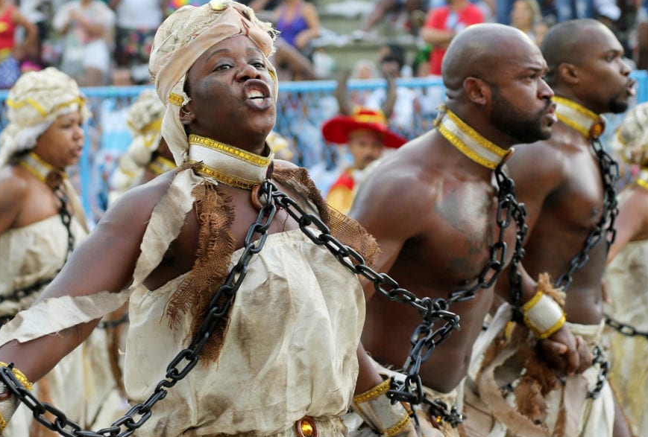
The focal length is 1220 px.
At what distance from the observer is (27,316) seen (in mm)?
3224

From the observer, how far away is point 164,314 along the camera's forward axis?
11.3ft

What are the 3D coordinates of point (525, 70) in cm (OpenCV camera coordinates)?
(80, -59, 484)

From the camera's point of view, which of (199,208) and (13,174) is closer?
(199,208)

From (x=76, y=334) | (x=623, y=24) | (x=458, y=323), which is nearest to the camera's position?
(x=76, y=334)

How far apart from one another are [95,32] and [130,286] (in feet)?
37.5

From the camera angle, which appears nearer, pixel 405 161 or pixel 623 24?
pixel 405 161

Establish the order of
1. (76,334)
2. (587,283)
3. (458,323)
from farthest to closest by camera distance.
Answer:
(587,283) > (458,323) > (76,334)

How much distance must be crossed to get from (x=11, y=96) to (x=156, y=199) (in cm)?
400

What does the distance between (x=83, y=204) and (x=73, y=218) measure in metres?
4.40

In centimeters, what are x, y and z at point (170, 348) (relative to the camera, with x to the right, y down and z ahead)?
(-44, 37, 348)

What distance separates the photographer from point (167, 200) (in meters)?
3.44

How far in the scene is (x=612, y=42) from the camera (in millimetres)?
5931

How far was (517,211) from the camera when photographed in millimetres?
4838

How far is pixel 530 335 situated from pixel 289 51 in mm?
7692

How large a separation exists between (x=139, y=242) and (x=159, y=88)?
1.86 ft

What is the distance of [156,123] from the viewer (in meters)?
8.09

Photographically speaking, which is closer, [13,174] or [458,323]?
[458,323]

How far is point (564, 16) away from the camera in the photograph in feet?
39.9

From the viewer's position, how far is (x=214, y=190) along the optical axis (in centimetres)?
351

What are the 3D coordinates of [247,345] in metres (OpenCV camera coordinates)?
(-0.22, 0.36, 3.45)

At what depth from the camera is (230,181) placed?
3.59 meters

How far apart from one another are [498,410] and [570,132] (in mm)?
1406
